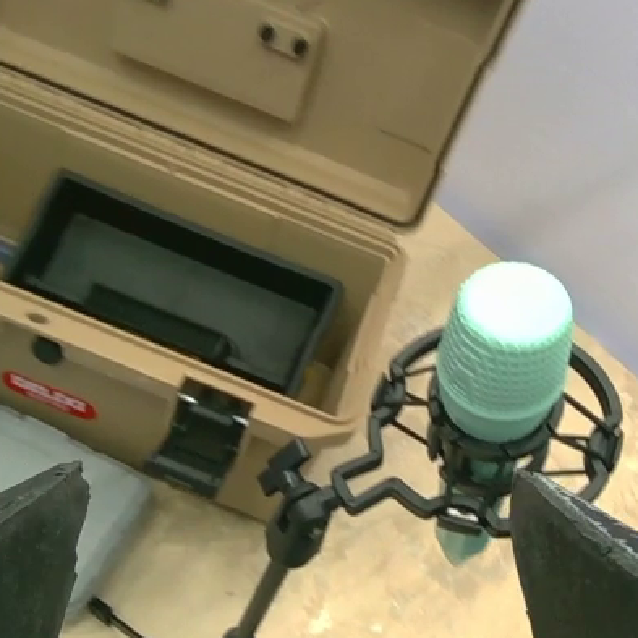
Question: Which direction, right or left, would you tug the microphone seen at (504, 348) to get it farther from the middle of the image?
Answer: right

Question: Which way does the microphone travel if it's shoved inward, toward the photo's middle, right or left?
Answer: left

